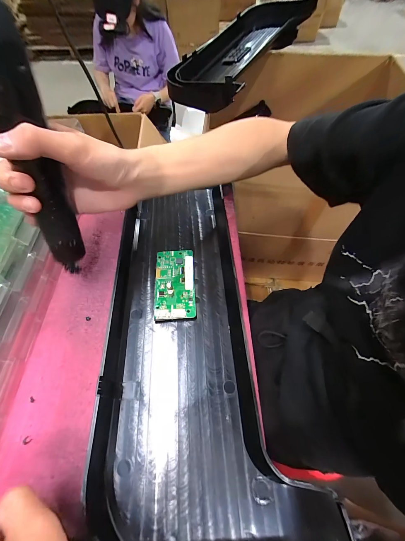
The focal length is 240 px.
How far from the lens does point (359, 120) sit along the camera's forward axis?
0.26m

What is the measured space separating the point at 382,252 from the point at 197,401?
0.28 m

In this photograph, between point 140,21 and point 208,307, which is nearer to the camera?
point 208,307

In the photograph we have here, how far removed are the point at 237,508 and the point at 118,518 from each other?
9.5cm

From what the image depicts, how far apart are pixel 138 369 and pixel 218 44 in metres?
0.82

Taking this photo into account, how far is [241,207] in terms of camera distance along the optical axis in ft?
2.01

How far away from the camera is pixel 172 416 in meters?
0.23

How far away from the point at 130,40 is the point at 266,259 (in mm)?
1194

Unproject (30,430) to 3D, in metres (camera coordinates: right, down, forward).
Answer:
(-0.164, 0.151, 0.222)

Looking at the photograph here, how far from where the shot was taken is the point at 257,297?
0.96 meters

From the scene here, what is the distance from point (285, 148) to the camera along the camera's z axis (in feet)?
1.02

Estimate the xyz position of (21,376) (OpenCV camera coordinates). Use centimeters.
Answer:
(-18.9, 11.0, 24.3)

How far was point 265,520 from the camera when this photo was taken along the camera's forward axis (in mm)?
193

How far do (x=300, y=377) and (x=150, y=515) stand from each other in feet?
1.03

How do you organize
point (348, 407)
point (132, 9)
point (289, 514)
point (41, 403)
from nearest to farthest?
point (289, 514)
point (41, 403)
point (348, 407)
point (132, 9)

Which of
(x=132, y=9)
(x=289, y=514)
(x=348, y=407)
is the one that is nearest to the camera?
(x=289, y=514)

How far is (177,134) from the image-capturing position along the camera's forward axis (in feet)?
6.00

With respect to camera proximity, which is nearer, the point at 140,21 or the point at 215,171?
the point at 215,171

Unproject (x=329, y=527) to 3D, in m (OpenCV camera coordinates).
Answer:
(0.091, 0.185, 0.182)

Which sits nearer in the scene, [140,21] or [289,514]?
[289,514]

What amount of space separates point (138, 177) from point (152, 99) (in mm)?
1184

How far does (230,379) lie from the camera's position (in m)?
0.25

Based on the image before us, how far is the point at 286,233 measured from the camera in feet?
2.28
